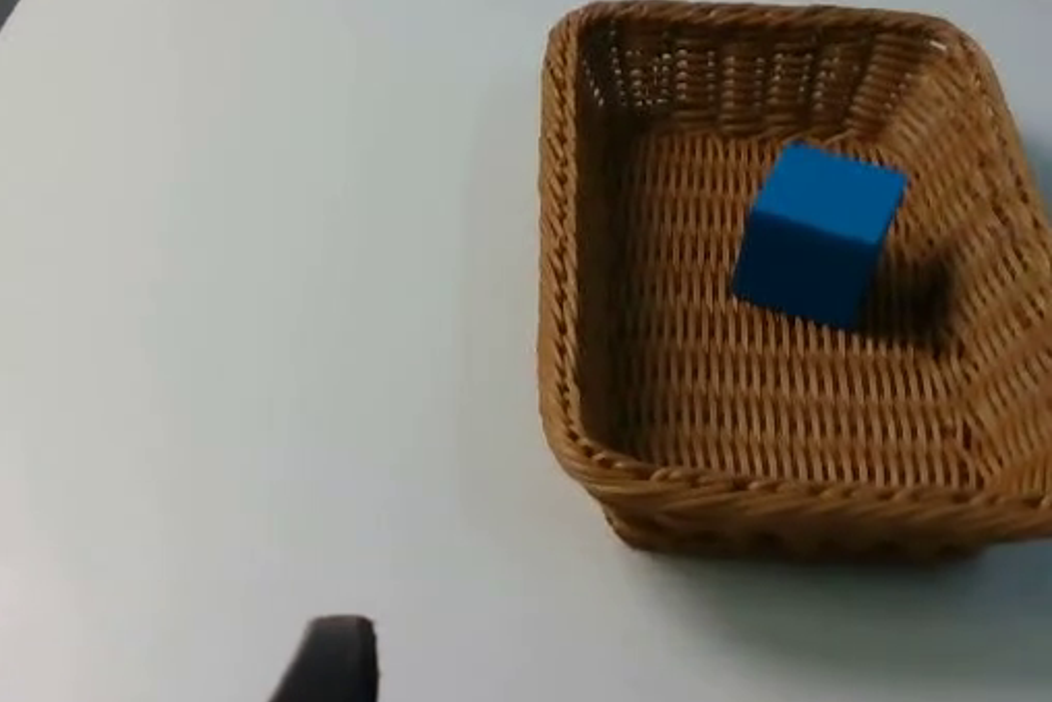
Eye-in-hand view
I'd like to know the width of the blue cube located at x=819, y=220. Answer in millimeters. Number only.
51
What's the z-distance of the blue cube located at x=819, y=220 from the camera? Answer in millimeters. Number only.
512
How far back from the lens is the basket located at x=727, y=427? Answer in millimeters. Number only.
509
